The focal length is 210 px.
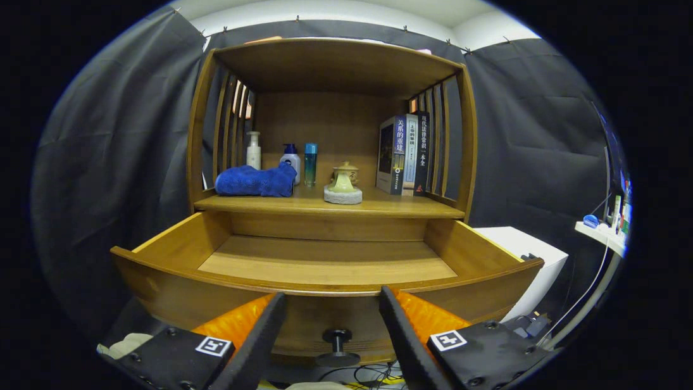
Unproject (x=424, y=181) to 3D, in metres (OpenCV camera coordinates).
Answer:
(0.204, -0.043, 0.512)

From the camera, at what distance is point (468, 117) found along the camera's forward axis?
13.01 inches

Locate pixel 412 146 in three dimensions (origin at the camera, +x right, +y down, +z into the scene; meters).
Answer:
(0.165, -0.140, 0.490)

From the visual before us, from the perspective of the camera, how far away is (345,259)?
37.4cm

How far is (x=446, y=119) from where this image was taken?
0.41 metres

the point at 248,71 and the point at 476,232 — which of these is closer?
the point at 476,232

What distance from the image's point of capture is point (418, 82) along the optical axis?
452mm

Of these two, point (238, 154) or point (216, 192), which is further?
point (238, 154)

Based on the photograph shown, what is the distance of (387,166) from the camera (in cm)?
54.9

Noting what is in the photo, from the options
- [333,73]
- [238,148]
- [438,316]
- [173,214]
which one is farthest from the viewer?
[173,214]

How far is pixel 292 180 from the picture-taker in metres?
0.39

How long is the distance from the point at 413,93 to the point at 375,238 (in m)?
0.50

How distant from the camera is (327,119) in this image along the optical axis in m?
0.61

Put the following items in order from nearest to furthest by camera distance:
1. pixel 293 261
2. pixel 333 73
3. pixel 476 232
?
pixel 476 232 < pixel 293 261 < pixel 333 73

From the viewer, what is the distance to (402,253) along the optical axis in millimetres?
407

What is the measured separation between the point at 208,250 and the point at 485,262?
48.2 centimetres

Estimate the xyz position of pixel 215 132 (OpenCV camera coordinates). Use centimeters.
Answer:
(-27.2, -15.9, 35.7)

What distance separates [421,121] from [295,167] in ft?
1.21

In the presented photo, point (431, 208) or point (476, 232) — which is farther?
point (431, 208)

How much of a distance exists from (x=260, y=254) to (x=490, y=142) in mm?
1309

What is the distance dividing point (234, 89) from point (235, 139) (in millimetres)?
152

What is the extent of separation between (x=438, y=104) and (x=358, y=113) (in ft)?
0.88

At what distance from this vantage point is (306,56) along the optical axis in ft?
1.15
